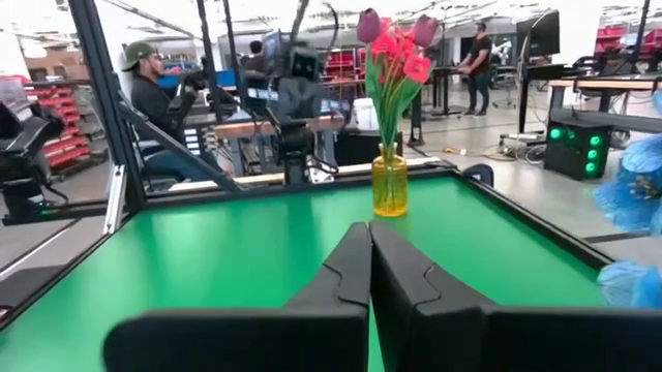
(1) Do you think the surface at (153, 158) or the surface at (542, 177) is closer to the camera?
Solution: The surface at (153, 158)
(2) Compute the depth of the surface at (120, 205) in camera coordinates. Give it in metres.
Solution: Approx. 0.69 meters
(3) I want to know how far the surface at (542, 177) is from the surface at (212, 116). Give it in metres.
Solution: Approx. 2.96 meters
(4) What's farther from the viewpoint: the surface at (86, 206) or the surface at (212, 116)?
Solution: The surface at (212, 116)
